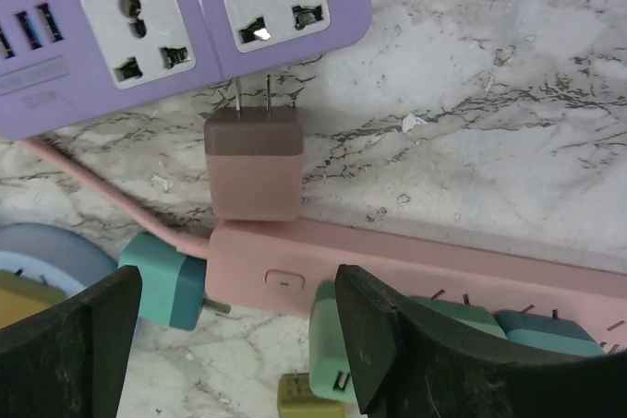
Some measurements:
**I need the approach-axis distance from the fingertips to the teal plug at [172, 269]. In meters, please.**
0.029 metres

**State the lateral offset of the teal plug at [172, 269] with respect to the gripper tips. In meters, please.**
left: 0.036 metres

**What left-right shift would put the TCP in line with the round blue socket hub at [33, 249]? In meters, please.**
left: 0.109 metres

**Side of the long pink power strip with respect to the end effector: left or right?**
right

